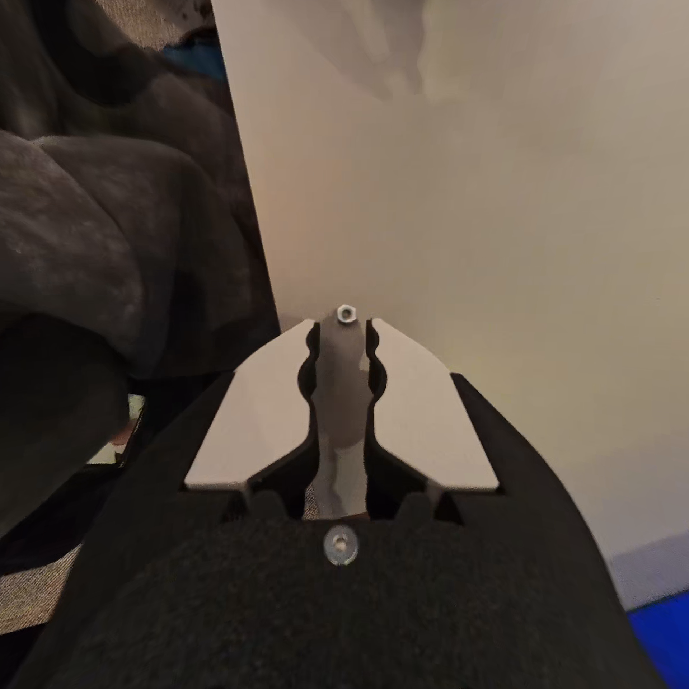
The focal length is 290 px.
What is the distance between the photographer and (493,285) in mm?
165

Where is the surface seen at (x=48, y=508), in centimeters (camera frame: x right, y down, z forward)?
(-22.1, 12.3, 21.6)

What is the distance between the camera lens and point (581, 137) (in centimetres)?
16.7

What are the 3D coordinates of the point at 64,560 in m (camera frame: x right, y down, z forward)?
(-0.784, 0.605, 0.809)

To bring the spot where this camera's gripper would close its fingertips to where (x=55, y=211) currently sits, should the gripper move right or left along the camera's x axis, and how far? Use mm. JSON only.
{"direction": "left", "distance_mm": 109}

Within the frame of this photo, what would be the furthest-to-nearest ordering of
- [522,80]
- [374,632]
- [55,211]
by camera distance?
1. [522,80]
2. [55,211]
3. [374,632]

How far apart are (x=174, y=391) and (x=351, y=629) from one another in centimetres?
24.6

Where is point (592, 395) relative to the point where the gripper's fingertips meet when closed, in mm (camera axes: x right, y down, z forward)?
(144, 39, 24)

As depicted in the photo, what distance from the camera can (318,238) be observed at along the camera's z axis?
0.159 metres

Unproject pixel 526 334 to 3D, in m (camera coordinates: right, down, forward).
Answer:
(0.104, -0.005, 0.166)

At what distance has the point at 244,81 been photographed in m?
0.156

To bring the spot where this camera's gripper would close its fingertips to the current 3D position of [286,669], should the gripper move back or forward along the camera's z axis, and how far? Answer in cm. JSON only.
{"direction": "back", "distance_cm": 10.6}

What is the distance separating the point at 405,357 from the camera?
0.330 ft

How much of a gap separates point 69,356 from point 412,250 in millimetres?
175

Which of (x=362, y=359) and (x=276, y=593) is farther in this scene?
(x=362, y=359)

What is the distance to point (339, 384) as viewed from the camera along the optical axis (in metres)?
0.160

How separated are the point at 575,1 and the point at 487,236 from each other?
0.477 feet

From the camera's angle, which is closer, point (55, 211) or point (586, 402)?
point (55, 211)

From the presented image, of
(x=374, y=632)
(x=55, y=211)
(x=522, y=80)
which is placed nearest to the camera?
(x=374, y=632)

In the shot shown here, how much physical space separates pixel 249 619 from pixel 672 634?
0.241 meters

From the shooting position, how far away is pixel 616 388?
0.169 m

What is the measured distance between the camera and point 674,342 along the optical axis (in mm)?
170

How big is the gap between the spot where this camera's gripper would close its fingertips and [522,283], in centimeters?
10.8

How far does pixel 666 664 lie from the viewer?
0.140m

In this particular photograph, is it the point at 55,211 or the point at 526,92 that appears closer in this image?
the point at 55,211

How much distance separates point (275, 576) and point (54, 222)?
0.141 m
